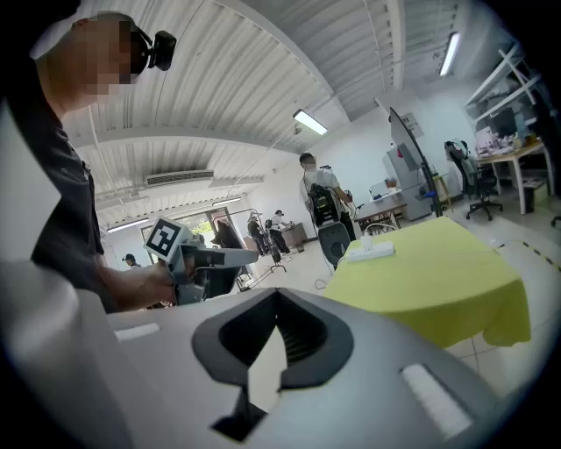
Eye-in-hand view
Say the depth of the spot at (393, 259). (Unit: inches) 17.1 in
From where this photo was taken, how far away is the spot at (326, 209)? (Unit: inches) 52.9 in
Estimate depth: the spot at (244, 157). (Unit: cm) 308.7 cm
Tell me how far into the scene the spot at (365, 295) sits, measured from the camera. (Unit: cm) 34.7 cm
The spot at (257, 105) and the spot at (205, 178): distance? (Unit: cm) 171.6 cm
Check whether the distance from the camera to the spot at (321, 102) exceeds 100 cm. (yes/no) yes
